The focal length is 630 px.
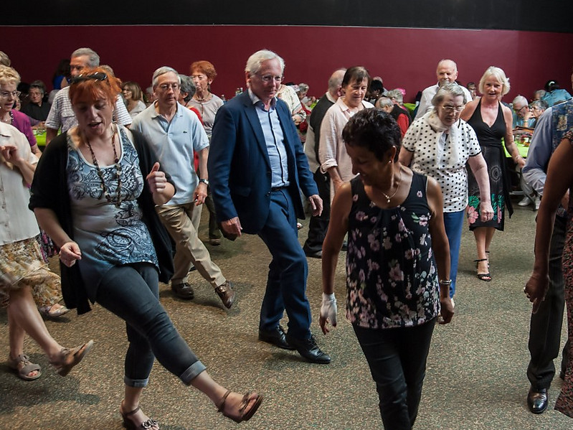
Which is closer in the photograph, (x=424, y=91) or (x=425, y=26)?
(x=424, y=91)

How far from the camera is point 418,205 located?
223cm

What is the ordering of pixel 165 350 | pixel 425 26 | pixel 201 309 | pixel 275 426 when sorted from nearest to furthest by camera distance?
pixel 165 350
pixel 275 426
pixel 201 309
pixel 425 26

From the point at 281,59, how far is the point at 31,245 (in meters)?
1.70

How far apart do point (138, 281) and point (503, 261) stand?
12.8ft

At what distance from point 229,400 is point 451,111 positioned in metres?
2.24

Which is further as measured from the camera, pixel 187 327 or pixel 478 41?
pixel 478 41

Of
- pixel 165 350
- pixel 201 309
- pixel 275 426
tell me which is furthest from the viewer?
pixel 201 309

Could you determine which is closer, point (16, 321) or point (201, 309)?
point (16, 321)

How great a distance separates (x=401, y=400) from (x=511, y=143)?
3397 mm

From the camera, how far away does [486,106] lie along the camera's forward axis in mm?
4993

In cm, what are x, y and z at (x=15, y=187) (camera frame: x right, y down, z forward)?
(-140, -14, 325)

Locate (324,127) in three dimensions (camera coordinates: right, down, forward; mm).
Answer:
(287, -661, 4799)

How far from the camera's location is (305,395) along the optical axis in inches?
126

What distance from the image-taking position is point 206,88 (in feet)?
20.9

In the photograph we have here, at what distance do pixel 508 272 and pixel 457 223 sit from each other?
60.4 inches

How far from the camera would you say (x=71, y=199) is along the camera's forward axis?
2515mm

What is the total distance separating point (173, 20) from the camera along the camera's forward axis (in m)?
14.2

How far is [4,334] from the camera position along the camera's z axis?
404 centimetres

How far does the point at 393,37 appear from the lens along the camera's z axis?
14.5 meters

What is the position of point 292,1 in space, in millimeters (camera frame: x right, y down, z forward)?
(128, -4768, 14230)

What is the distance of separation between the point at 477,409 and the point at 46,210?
2164 millimetres

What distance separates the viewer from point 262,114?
3522 mm
